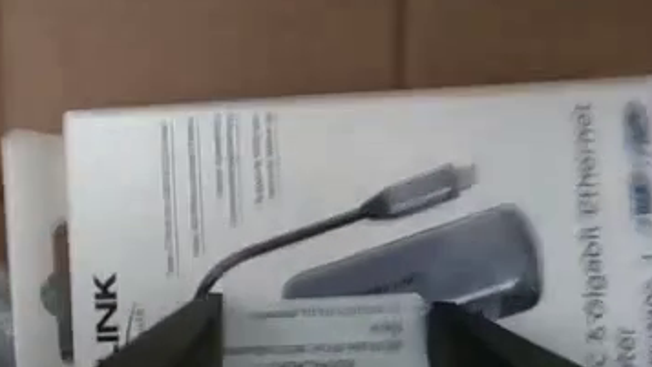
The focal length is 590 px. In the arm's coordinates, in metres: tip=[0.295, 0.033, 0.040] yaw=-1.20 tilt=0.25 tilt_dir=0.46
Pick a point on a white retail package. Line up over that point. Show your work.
White retail package: at (415, 221)
Where the gripper would land: (325, 325)
Gap right in the picture ≈ 0.017 m
Gap up in the picture ≈ 0.019 m
Picture right, in the arm's axes = (cos(yaw), sin(yaw)) = (cos(-1.20), sin(-1.20)) = (0.362, -0.932)
Picture up, in the arm's axes = (-sin(yaw), cos(yaw)) = (0.932, 0.362)
Move = gap right * picture right + gap up * picture up = 0.017 * (0.362, -0.932) + 0.019 * (0.932, 0.362) = (0.024, -0.009) m
Goal = tip + move = (0.295, 0.033) + (0.024, -0.009) = (0.319, 0.024) m
Length of the move = sqrt(0.024^2 + (-0.009)^2) = 0.026 m
Lined up to begin with (within 0.02 m)? 0.026 >= 0.02, so no
